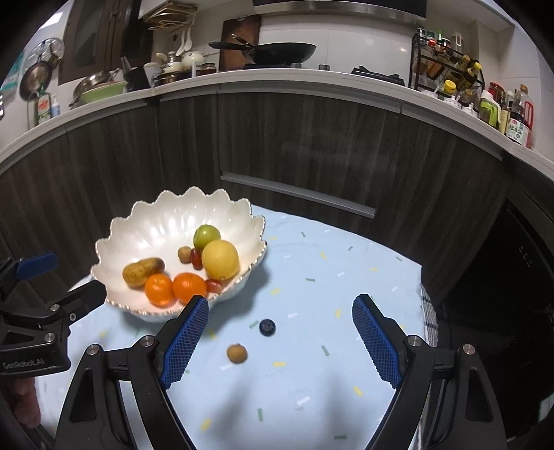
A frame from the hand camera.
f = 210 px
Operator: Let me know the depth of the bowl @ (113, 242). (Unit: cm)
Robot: 28.5 cm
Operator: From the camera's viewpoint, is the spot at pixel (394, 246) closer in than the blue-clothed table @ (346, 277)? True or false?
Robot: False
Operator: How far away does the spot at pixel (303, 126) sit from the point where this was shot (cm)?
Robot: 56.8 cm
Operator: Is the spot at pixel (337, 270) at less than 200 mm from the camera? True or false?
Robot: False
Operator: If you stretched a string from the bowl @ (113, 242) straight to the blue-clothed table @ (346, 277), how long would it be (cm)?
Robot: 40.0 cm
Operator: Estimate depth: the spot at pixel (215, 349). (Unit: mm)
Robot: 229 mm
